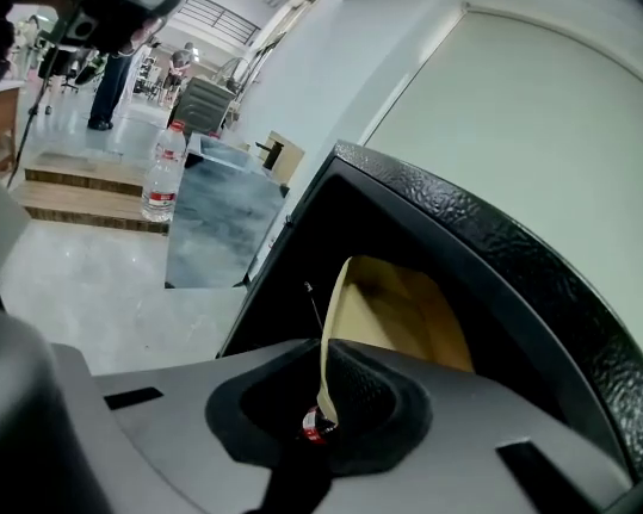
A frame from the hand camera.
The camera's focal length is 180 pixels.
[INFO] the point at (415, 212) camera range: 3.5in
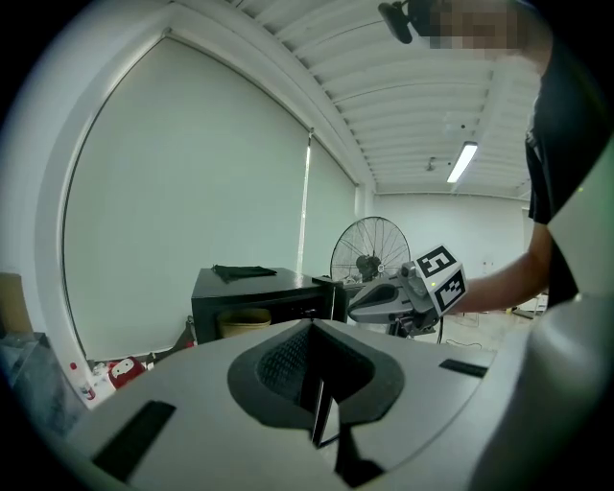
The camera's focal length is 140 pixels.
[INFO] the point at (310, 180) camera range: 66.5in
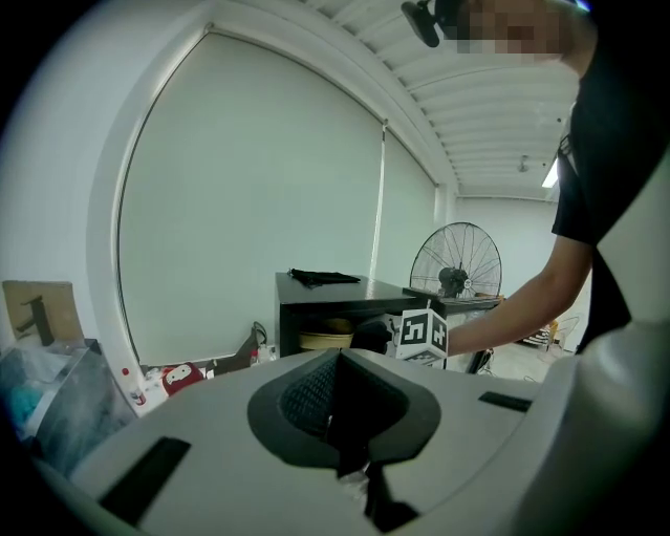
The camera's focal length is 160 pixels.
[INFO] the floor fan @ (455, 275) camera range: 38.3in
